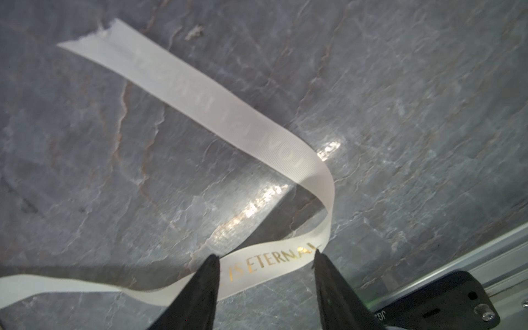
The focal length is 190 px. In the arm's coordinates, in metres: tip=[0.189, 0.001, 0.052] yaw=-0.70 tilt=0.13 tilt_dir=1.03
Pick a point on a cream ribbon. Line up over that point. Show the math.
Cream ribbon: at (118, 47)
Going straight down, the gripper lands at: (265, 213)
Error right in the picture ~ -0.080 m
Error up in the picture ~ 0.099 m
Picture right, in the arm's axes = (cos(yaw), sin(yaw)) = (cos(-0.70), sin(-0.70)) = (0.765, -0.644)
Picture up, in the arm's axes = (-sin(yaw), cos(yaw)) = (0.644, 0.765)
Move = error right * picture right + error up * picture up = -0.080 * (0.765, -0.644) + 0.099 * (0.644, 0.765) = (0.003, 0.127) m
Goal = tip + move = (0.189, 0.001) + (0.003, 0.127) = (0.192, 0.128) m
Length of the move = sqrt(0.003**2 + 0.127**2) = 0.127 m
Lined up already (within 0.02 m)? 0.127 >= 0.02, so no
